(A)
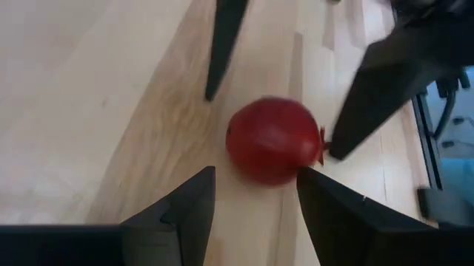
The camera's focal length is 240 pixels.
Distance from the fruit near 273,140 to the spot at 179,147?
about 5.4 centimetres
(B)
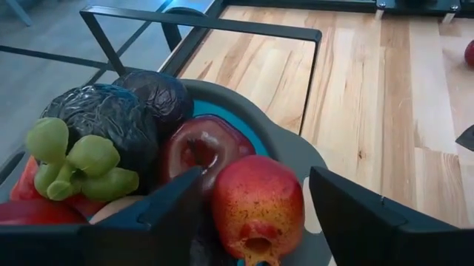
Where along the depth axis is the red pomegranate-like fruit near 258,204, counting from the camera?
about 9.5 centimetres
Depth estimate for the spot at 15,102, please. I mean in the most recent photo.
about 177.1 centimetres
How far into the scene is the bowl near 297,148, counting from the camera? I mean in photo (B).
about 15.8 centimetres
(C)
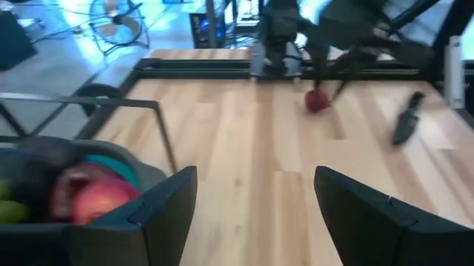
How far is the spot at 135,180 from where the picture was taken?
about 23.6 centimetres
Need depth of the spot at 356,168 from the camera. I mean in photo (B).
about 27.9 centimetres
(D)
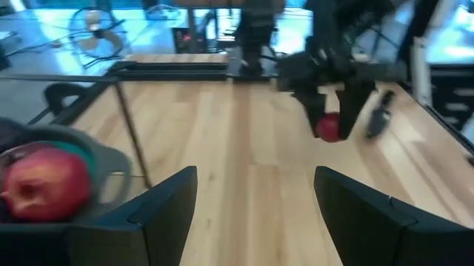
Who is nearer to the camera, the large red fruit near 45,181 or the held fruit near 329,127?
the large red fruit
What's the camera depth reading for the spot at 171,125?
about 46.8 centimetres
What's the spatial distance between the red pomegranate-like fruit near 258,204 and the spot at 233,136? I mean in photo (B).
about 6.4 centimetres
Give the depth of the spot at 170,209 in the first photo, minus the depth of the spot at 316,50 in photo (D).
-24.3 centimetres
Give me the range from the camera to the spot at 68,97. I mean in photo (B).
about 12.8 centimetres
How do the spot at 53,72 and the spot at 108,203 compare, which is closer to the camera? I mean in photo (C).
the spot at 108,203
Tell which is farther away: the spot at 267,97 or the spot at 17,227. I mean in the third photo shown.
the spot at 267,97
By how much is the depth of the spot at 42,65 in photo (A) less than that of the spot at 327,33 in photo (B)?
30.9 centimetres
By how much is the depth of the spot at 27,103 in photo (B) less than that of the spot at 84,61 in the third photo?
98.0 centimetres
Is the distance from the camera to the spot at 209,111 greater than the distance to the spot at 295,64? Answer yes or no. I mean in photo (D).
yes
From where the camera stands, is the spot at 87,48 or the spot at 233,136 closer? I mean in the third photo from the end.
the spot at 233,136
